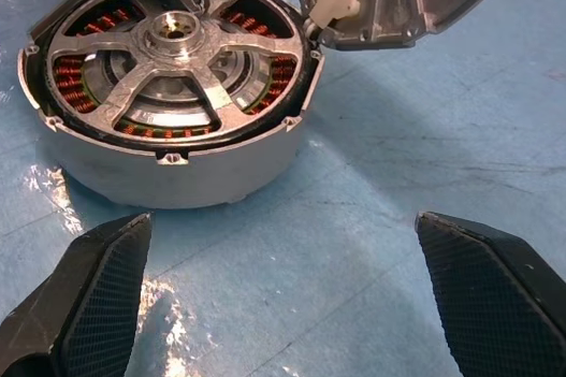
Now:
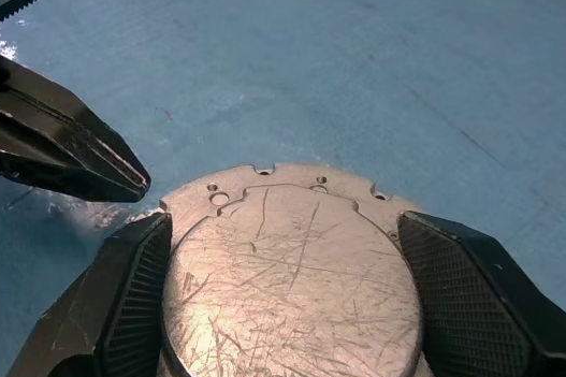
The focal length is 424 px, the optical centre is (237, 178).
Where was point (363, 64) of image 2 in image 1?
out of view
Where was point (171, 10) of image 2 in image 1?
out of view
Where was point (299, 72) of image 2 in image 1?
out of view
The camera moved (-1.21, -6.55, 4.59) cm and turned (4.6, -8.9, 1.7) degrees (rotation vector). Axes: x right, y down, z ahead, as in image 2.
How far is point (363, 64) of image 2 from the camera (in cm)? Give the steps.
In image 1: out of view, so can't triangulate
Depth ≈ 23.8 cm
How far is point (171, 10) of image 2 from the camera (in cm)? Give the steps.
In image 1: out of view, so can't triangulate
Depth ≈ 29.0 cm
